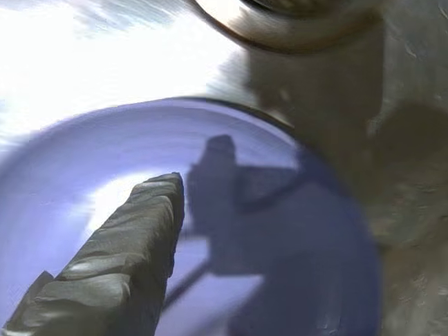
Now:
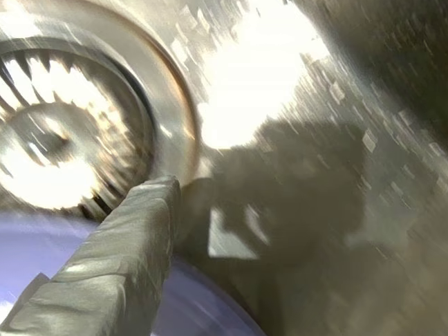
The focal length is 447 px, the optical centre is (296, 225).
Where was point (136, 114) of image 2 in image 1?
out of view
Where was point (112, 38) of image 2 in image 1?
out of view
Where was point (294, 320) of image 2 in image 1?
[442, 107]
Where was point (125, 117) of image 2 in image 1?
out of view
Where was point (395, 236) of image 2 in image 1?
out of view
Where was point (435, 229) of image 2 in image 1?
out of view
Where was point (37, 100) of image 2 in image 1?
out of view
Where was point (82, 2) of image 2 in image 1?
out of view
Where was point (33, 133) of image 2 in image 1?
out of view
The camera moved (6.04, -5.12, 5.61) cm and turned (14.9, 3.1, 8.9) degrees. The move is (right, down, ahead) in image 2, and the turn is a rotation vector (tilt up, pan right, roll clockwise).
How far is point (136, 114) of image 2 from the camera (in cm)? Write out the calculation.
Match in image 1: out of view, so can't triangulate
Depth by eye ≈ 18.1 cm
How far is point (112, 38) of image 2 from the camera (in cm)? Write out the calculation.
Match in image 1: out of view, so can't triangulate
Depth by eye ≈ 17.7 cm
